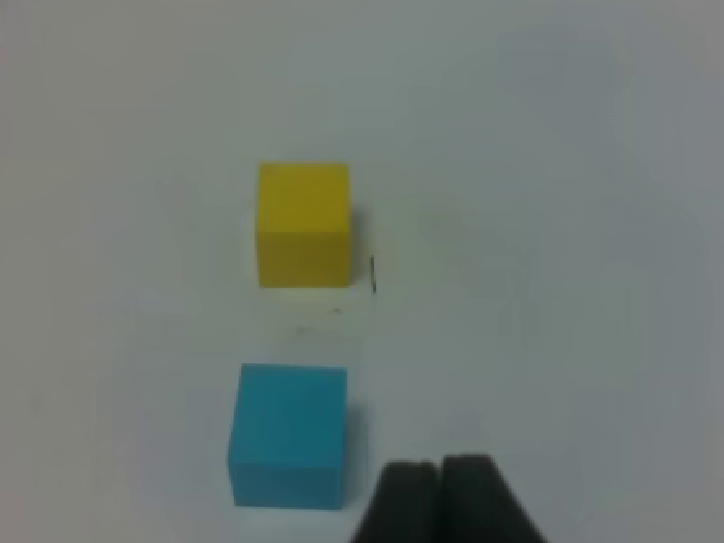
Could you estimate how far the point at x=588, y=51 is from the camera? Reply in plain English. 21.4 in, roughly.
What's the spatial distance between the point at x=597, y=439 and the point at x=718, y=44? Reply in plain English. Estimated: 10.6 in.
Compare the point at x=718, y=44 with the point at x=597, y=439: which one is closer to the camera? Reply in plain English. the point at x=597, y=439
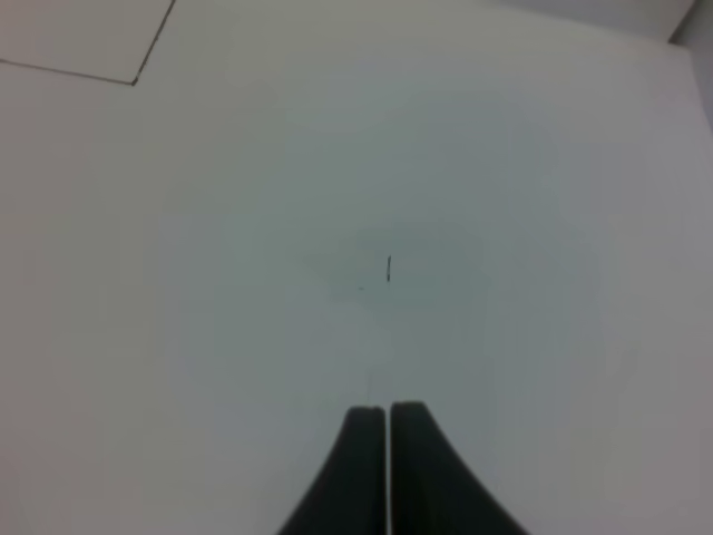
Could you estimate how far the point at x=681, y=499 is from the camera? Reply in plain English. 14.8 in, roughly.
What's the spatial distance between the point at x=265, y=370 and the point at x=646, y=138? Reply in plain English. Estimated: 15.2 in.
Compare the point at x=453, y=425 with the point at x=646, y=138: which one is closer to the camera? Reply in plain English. the point at x=453, y=425
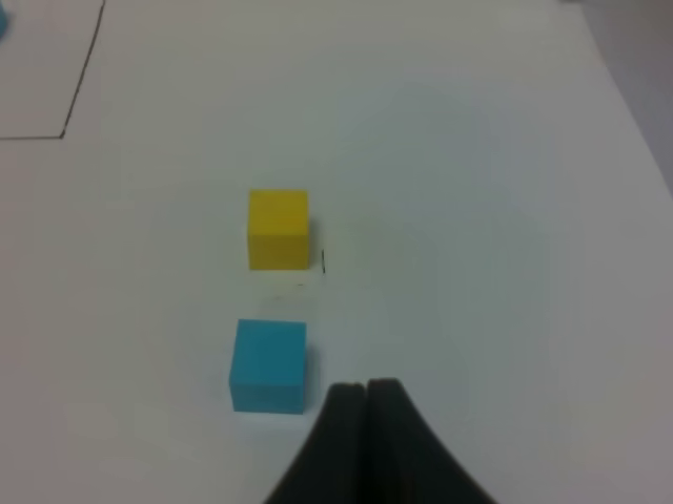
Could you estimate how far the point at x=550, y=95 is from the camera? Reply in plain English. 22.5 in, roughly.
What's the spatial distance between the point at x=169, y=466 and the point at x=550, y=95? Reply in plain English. Estimated: 17.4 in.
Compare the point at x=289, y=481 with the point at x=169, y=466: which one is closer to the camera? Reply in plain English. the point at x=289, y=481
